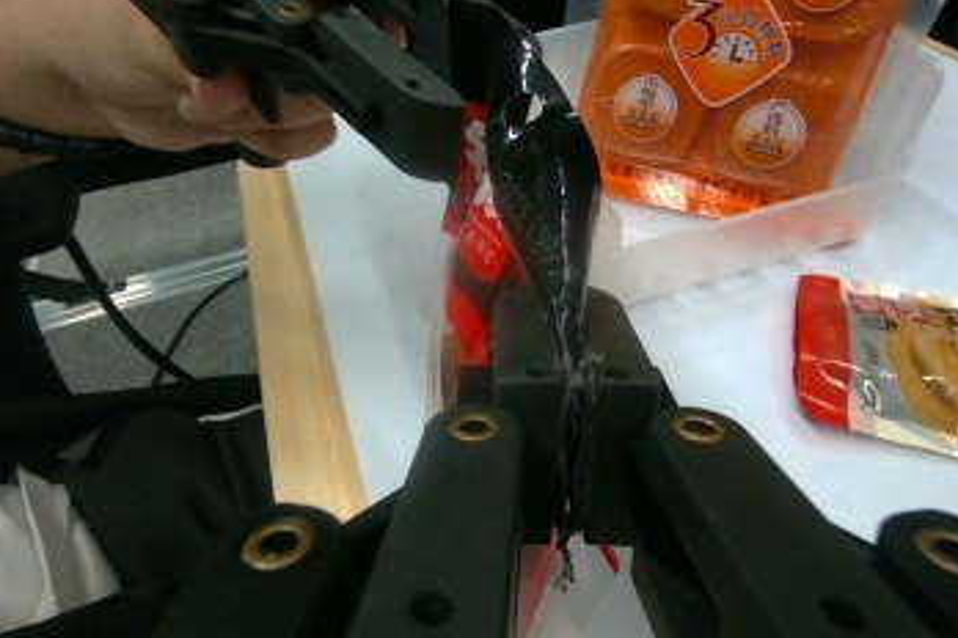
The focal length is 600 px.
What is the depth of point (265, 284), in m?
0.379
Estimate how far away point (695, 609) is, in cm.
6.4
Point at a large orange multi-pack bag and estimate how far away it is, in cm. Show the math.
Position in the image: (733, 67)
Opposite edges: (582, 97), (865, 97)
Span in the image = 865 - 582 = 283 px
Actual span ≈ 14.8 cm
Depth = focal length · actual span / span in the image = 600 · 14.8 / 283 = 31.4 cm
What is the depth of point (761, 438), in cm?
25.7
